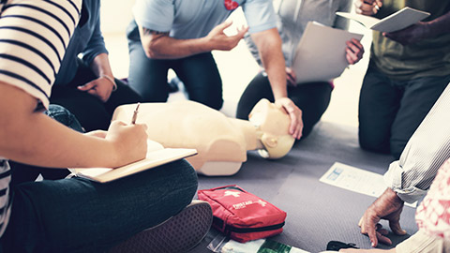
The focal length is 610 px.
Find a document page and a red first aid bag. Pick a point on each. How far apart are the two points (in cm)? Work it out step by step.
Document page: pixel (355, 180), depth ≈ 178.7 cm
Red first aid bag: pixel (243, 214), depth ≈ 142.8 cm
Gap in the image plane ≈ 34.5 cm
Depth gap = 178.7 - 142.8 = 35.9 cm
Distance = √(gap in the image plane² + depth gap²) = √(34.5² + 35.9²) = 49.8 cm
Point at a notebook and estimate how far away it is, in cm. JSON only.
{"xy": [137, 166], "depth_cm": 121.9}
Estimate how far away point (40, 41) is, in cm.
104.2
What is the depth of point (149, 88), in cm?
204.7
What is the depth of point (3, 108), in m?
1.02
